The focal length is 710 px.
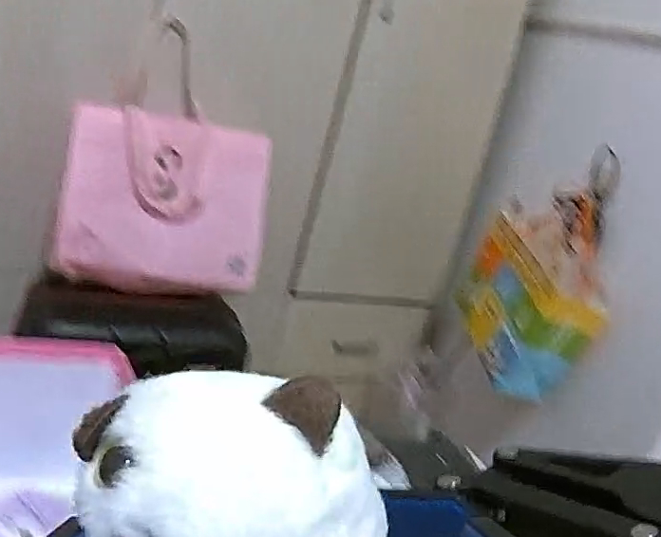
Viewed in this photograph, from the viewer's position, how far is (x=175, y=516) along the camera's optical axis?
11.9 centimetres

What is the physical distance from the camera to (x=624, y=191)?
1079 mm

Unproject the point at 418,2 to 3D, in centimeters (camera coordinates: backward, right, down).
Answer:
(-122.3, 16.3, -48.7)

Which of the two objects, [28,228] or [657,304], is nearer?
[657,304]

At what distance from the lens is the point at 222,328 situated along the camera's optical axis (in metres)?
1.088

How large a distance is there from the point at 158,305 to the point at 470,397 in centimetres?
65.2

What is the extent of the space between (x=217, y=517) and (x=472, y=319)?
3.727 ft

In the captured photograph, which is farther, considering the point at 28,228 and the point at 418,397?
the point at 418,397

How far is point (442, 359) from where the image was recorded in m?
1.483

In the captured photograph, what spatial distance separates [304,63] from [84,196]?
44.0 centimetres

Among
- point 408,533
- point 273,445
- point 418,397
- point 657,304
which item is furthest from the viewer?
point 418,397

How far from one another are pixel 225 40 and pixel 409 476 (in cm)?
80.0

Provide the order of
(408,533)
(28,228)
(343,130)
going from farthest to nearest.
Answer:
1. (343,130)
2. (28,228)
3. (408,533)

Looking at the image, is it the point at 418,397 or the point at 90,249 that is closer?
the point at 90,249

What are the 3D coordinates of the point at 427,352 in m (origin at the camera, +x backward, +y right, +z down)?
(-1.514, 0.211, 0.178)

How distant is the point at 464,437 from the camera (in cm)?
137.1

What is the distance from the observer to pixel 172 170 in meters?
1.056

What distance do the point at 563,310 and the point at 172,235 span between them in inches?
23.74

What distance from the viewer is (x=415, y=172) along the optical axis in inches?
53.68

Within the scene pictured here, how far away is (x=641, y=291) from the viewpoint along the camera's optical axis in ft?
3.319

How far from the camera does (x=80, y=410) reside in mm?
429

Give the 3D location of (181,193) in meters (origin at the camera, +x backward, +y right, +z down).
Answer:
(-1.060, -0.223, -0.118)

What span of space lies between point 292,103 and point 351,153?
154 millimetres
